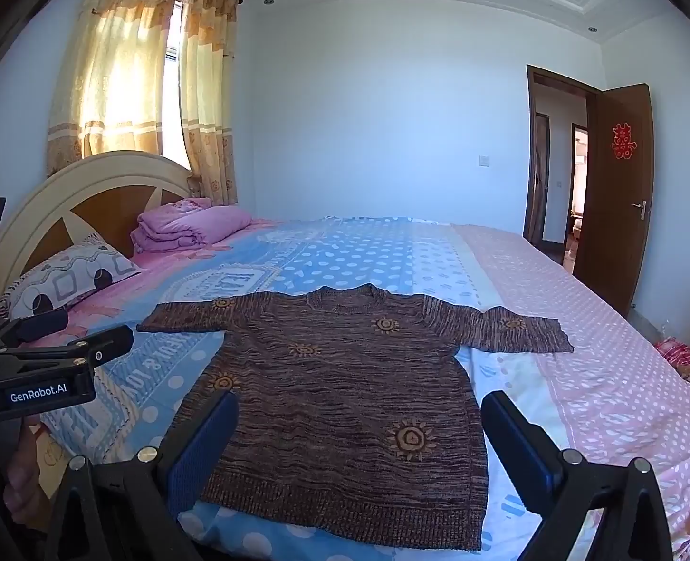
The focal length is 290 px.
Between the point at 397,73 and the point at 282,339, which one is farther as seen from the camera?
the point at 397,73

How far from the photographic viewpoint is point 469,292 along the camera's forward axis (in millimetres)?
672

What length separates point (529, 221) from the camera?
2.240 meters

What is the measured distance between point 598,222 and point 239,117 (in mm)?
3451

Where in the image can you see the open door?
(612, 208)

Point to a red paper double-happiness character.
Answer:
(624, 141)

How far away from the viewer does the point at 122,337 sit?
0.143 m

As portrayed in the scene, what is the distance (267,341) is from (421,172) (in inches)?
88.83

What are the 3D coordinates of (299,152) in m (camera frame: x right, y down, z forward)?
(-0.422, -1.177, 2.487)

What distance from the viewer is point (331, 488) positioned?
0.240 m

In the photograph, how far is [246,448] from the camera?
282mm

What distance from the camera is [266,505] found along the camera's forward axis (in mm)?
221

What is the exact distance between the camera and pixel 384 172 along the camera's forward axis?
240.4 cm

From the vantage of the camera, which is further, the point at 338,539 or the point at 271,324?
the point at 271,324

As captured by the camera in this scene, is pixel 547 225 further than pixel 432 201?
Yes

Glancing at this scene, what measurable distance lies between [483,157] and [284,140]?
1774 millimetres

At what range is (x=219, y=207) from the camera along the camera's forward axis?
4.900ft

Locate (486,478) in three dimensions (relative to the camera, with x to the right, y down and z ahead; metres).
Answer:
(0.150, 0.208, 0.230)

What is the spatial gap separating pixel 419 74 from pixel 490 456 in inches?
106.92
